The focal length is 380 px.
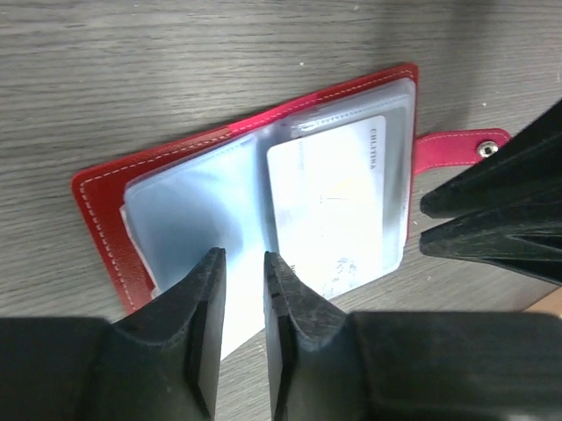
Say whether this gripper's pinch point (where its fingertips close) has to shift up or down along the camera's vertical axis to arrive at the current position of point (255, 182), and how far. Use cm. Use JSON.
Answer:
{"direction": "up", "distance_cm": 3.0}

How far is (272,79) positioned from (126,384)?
0.130m

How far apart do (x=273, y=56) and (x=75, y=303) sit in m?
0.119

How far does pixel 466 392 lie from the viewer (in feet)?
0.103

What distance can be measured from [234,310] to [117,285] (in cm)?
5.1

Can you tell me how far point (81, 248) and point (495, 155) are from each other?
0.531 ft

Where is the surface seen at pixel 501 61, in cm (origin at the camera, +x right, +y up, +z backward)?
(12.5, 8.5, -22.5)

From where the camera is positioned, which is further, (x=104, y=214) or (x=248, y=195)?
(x=248, y=195)

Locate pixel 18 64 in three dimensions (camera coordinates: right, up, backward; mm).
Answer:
(-73, 41, -99)

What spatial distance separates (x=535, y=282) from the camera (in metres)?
0.401

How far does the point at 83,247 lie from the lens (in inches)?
5.08

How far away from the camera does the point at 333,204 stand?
169mm

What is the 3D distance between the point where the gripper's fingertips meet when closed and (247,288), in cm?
2.3

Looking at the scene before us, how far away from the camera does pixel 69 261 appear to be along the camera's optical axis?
0.128 meters

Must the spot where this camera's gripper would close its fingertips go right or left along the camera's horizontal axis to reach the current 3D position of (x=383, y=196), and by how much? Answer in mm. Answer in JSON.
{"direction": "right", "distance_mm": 63}

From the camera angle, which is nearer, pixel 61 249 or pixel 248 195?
pixel 61 249

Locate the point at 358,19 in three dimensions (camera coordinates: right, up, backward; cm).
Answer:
(3.1, 7.8, -15.8)

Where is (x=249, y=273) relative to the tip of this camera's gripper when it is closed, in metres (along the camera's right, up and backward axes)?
(0.001, -0.008, -0.015)

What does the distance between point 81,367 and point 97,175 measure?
0.345 ft

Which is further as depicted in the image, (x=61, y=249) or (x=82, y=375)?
(x=61, y=249)

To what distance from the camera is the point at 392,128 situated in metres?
0.171

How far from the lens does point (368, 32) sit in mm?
164

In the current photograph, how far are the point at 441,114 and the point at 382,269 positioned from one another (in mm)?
90

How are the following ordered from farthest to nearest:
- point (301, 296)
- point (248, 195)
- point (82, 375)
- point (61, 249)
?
point (248, 195) → point (61, 249) → point (301, 296) → point (82, 375)

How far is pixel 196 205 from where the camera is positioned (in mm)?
139

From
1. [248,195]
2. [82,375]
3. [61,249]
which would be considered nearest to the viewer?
[82,375]

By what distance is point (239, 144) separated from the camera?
143 mm
